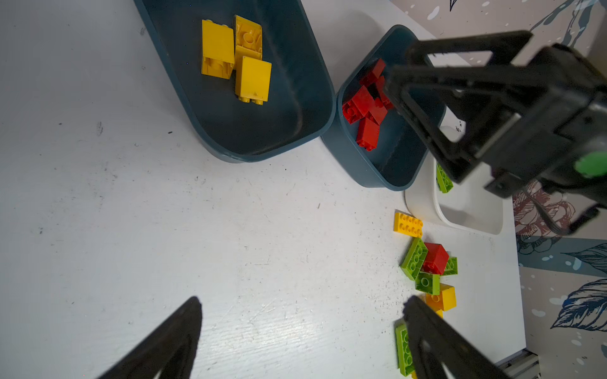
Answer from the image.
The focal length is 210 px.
[request] Give the distance from the end effector fingertips to the yellow lego at pixel [218, 34].
A. 0.255 m B. 0.649 m C. 0.159 m D. 0.407 m
[reply] A
[request] Which way should I jog the tool to line it up with the green lego at pixel [418, 250], left or right?
A. left B. right
[reply] B
[request] How far into the scene is the green lego at pixel [418, 250], counting from the camera?
A. 0.378 m B. 0.721 m
[reply] A
